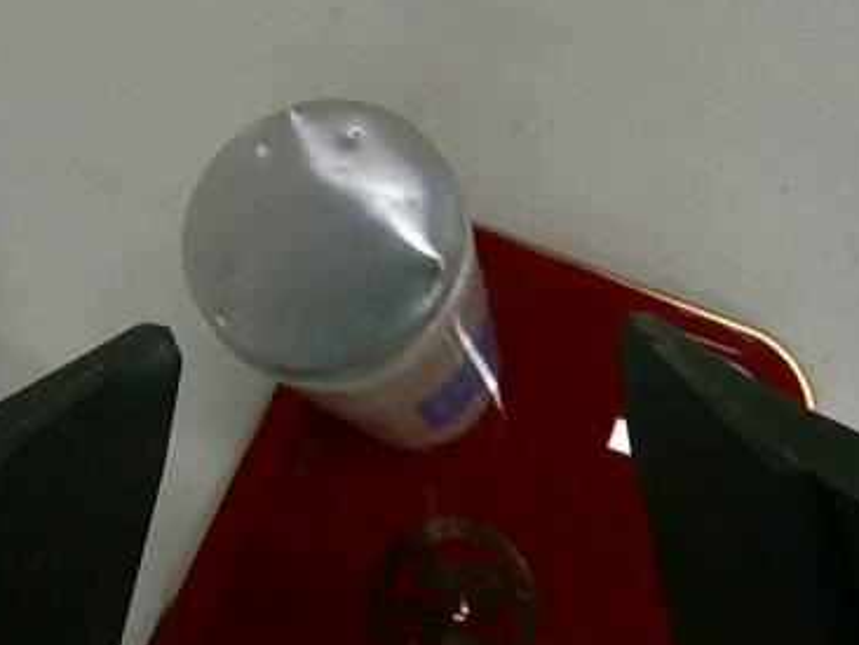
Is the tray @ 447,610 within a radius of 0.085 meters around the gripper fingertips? No.
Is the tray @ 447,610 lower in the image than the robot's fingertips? Yes.
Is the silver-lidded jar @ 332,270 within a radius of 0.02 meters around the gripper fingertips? No.
